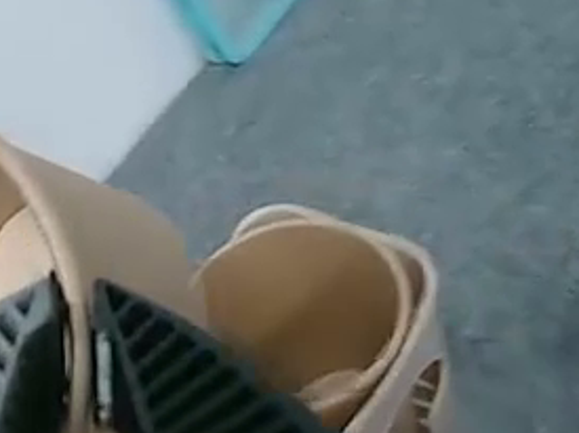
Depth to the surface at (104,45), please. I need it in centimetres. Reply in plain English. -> The surface at (104,45) sits 61.5 cm from the camera.
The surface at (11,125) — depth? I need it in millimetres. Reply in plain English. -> In camera coordinates, the surface at (11,125) has a depth of 577 mm.
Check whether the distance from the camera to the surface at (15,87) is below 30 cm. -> No.
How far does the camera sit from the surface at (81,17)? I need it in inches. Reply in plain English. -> The camera sees the surface at (81,17) at a depth of 23.7 in.
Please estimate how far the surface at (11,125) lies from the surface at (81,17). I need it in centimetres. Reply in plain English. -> The direct distance between the surface at (11,125) and the surface at (81,17) works out to 8.6 cm.
